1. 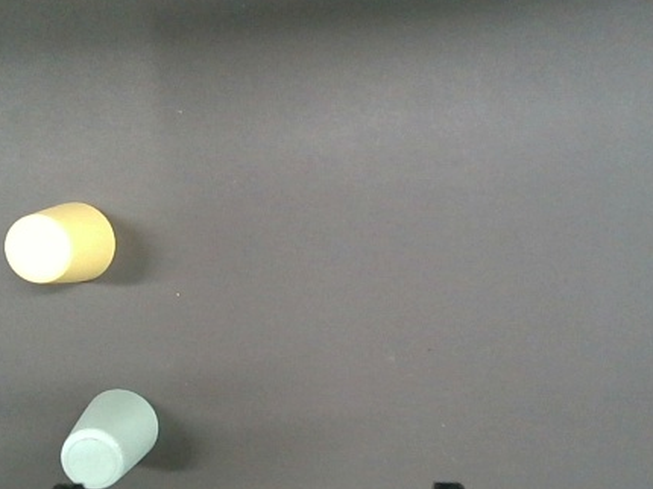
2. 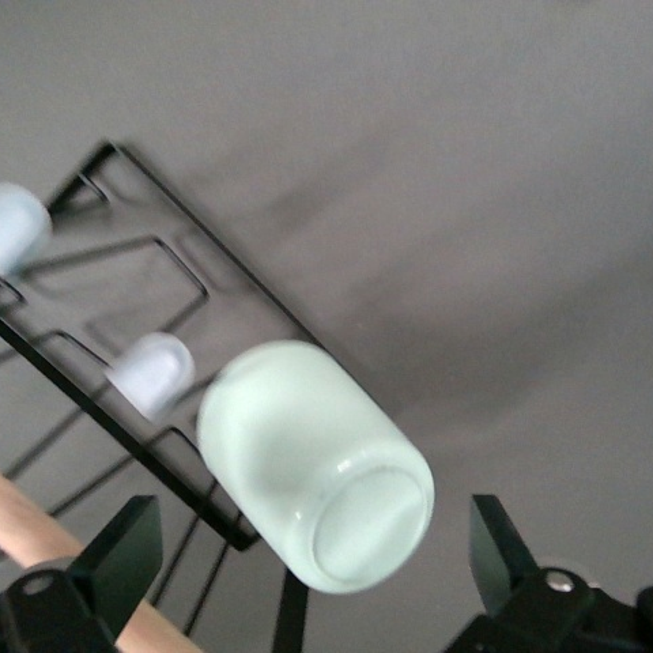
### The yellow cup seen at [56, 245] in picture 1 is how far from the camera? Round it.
around 48 cm

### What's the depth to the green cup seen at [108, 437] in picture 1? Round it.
around 50 cm

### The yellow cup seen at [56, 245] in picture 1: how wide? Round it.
around 7 cm

